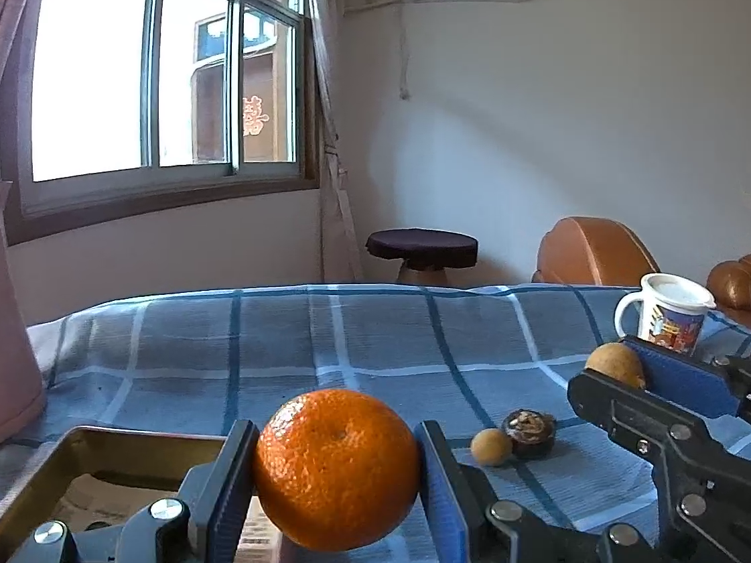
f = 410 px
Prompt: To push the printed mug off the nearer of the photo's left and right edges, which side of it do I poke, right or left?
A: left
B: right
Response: A

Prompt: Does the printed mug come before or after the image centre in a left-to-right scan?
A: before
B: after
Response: B

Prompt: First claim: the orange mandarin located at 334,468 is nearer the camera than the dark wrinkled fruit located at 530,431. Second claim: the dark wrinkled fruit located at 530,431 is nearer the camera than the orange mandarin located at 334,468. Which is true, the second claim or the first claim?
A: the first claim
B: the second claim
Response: A

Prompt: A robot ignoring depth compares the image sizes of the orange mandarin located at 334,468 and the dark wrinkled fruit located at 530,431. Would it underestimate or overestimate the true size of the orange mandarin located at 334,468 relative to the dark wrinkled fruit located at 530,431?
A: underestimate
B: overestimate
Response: B

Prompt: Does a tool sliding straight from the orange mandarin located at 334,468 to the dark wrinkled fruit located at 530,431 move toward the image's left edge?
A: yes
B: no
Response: B

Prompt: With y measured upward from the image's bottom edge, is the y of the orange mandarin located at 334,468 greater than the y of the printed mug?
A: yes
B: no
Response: B

